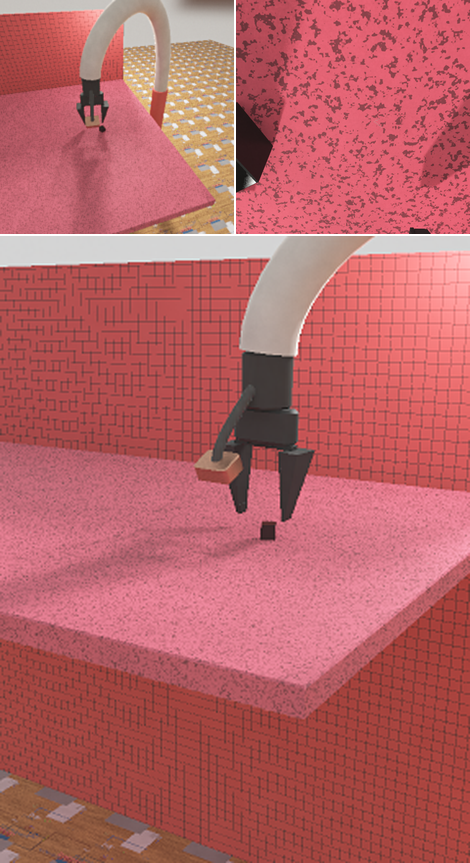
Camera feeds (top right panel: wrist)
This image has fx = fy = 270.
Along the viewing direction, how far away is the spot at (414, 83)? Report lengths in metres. Estimated at 0.094 meters.
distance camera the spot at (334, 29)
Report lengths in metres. Estimated at 0.084 meters.
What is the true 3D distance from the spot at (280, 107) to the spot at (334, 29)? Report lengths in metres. approx 0.034 meters
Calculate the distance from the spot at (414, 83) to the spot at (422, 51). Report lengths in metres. ~0.012 meters
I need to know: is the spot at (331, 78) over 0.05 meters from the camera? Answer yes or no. yes
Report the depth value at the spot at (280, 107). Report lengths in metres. Looks like 0.096 meters.
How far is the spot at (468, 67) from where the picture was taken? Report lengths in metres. Around 0.092 meters.
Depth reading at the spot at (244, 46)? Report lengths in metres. Estimated at 0.086 meters.
